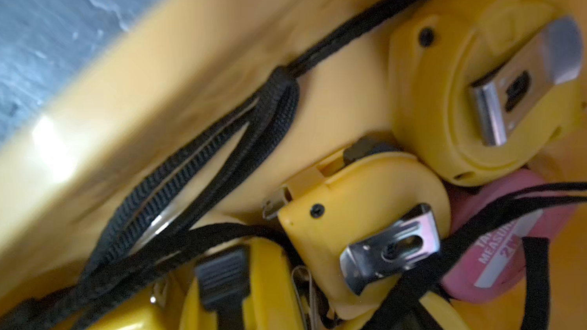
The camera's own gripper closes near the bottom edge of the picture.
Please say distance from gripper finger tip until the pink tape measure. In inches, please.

2.9 inches

